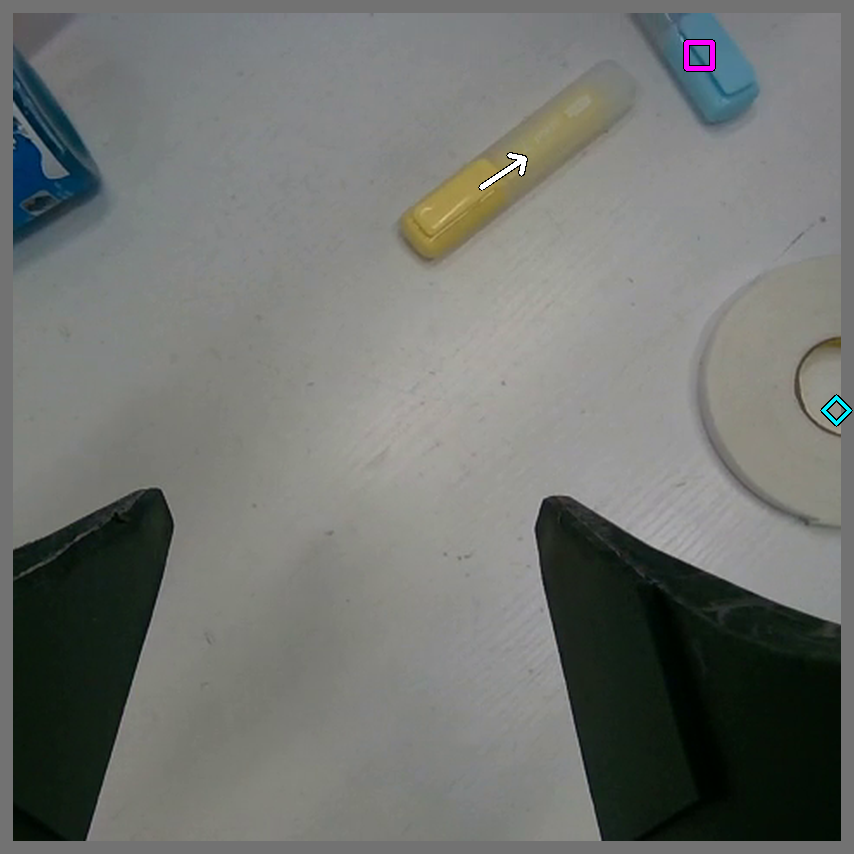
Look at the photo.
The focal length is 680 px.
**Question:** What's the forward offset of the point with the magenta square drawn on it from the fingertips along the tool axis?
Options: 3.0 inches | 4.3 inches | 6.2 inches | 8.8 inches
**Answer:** 8.8 inches

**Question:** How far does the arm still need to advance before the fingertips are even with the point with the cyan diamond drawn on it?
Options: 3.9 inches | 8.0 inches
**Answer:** 3.9 inches

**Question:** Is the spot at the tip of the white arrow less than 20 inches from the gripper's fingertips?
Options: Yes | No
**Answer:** Yes

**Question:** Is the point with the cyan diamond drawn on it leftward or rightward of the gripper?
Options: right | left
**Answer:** right

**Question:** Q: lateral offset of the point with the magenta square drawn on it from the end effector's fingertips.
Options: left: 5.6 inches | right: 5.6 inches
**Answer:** right: 5.6 inches

